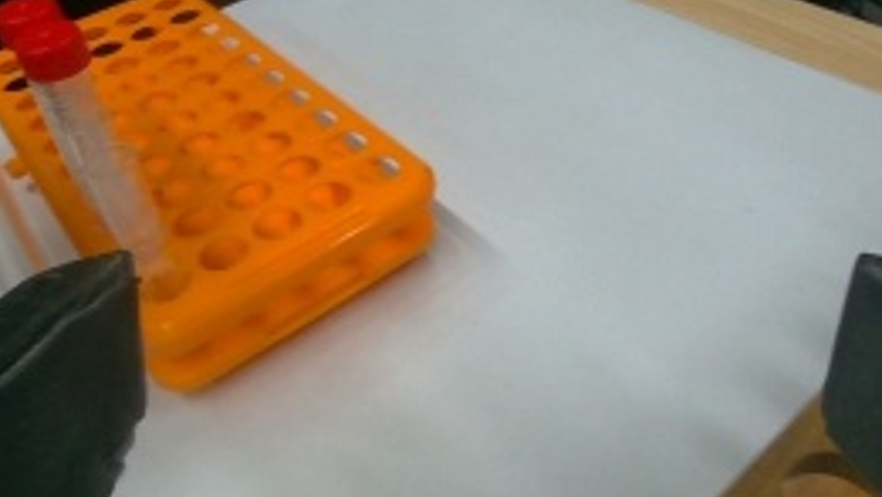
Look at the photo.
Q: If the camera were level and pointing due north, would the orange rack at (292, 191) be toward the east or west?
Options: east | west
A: west
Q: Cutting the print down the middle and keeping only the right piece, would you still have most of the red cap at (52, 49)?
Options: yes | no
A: no
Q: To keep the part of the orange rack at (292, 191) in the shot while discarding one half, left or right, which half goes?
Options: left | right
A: right
